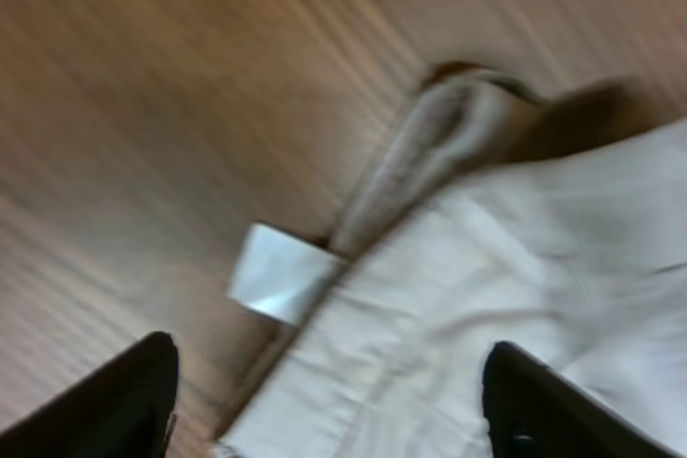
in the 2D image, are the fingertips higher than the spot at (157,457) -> Yes.
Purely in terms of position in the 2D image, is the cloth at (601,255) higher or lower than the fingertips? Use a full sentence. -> The cloth at (601,255) is higher in the 2D image.
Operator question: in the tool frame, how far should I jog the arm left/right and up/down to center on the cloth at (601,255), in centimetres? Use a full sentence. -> To center the cloth at (601,255) on the tool axis, the gripper moves 12.9 cm to the right and 5.9 cm down.
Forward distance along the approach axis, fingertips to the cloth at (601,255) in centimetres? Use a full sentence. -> Only counting the approach direction, the cloth at (601,255) is forward of the fingertip plane by 12.5 cm.
